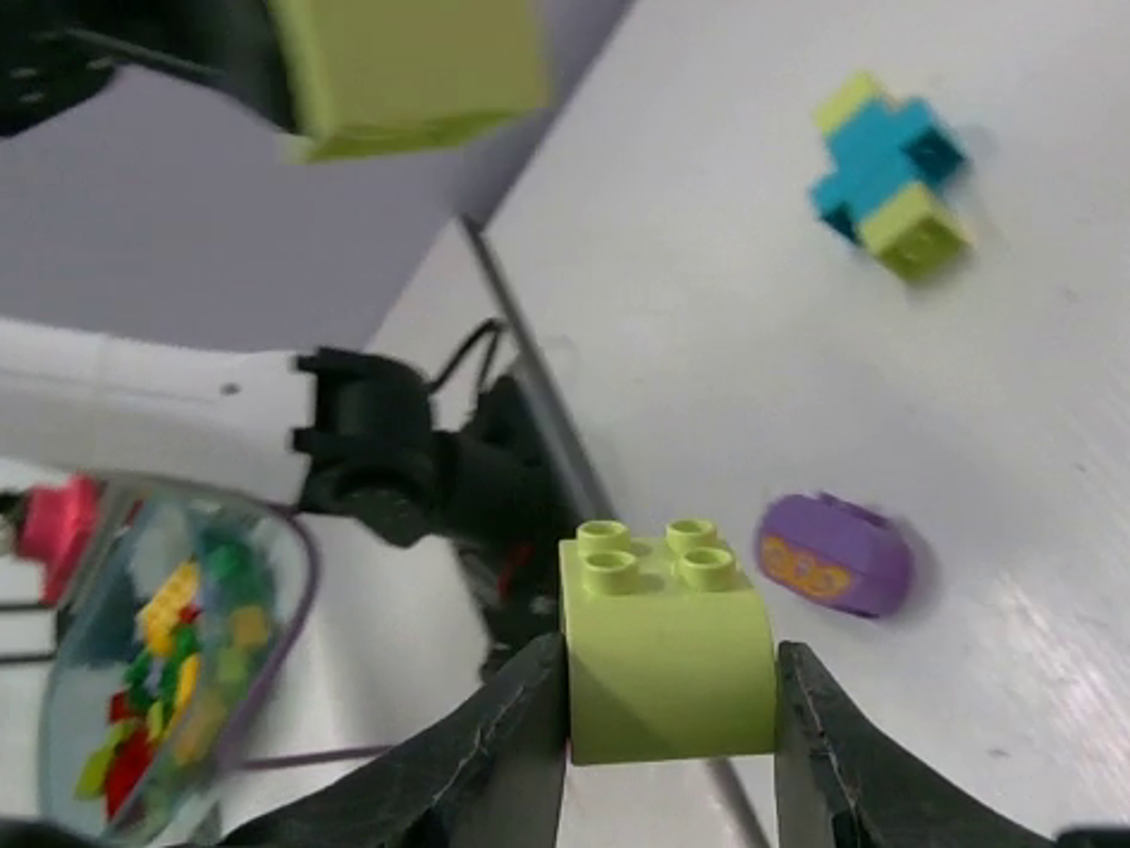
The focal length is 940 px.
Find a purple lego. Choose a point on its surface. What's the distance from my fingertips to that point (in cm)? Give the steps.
Where the fingertips would meet: pixel (672, 659), depth ≈ 14.9 cm
Purple lego: pixel (827, 548), depth ≈ 37.9 cm
Ahead = object depth - fingertip depth = 37.9 - 14.9 = 23.0 cm
Right of the fingertips ≈ 5.4 cm
Down from the fingertips ≈ -1.6 cm
Straight-line distance = √(ahead² + right² + down²) = √(23.0² + 5.4² + (-1.6)²) = 23.7 cm
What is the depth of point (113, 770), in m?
0.88
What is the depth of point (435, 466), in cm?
50.4
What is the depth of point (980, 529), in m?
0.37
